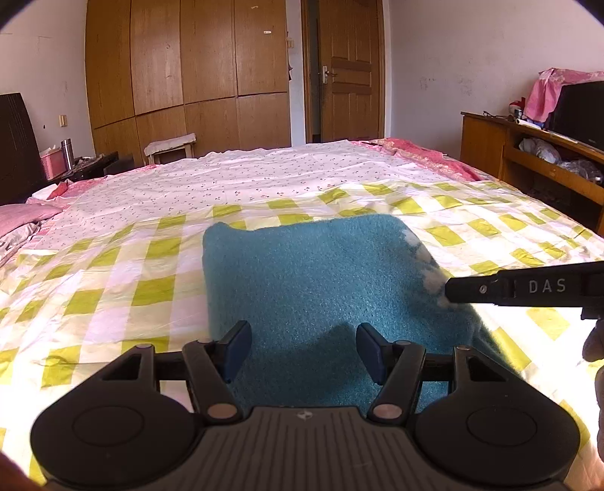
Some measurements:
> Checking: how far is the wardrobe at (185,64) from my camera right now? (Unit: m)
1.614 m from the camera.
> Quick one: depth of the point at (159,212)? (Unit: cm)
That's 56.9 cm.
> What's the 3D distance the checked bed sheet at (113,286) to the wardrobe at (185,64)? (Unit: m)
Estimated: 2.119 m.
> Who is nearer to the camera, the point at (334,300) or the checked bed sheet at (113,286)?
The point at (334,300) is closer to the camera.
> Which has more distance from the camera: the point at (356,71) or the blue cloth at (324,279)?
The point at (356,71), it's more distant.
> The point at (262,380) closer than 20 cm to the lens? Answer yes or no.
yes
